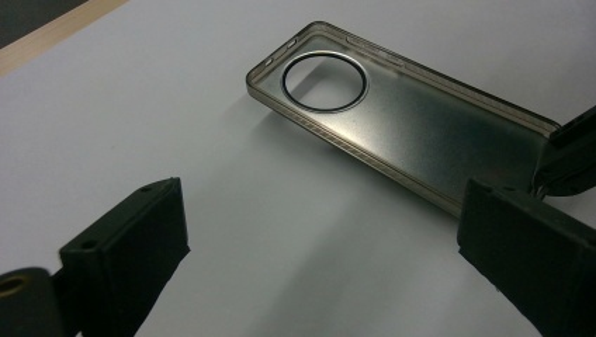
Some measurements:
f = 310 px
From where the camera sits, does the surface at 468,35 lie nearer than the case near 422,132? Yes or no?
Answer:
no
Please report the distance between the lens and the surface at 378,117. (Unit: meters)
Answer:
0.196 meters
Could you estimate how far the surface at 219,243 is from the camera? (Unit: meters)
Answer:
0.170 meters
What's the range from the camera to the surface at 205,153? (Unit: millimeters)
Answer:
205 millimeters
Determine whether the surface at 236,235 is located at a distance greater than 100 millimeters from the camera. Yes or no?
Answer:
yes
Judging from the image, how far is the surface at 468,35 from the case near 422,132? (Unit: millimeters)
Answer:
118 millimeters
